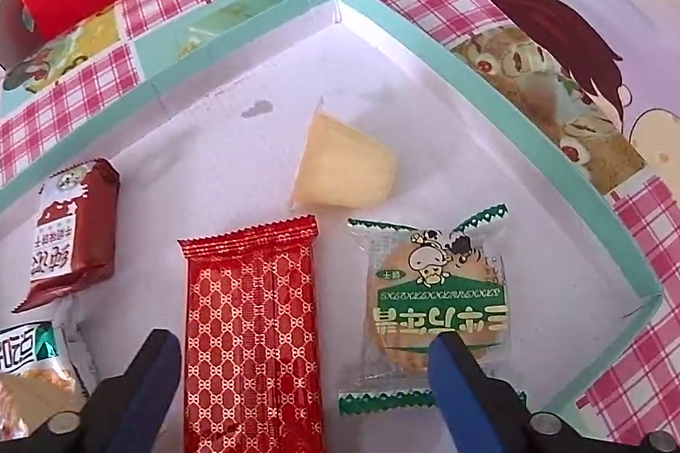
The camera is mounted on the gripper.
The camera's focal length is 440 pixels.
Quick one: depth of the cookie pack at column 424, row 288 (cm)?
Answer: 14.7 centimeters
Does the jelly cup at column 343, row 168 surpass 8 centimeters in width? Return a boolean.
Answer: False
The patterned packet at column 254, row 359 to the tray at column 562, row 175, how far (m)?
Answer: 0.141 meters
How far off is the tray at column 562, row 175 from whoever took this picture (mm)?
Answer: 151 millimeters
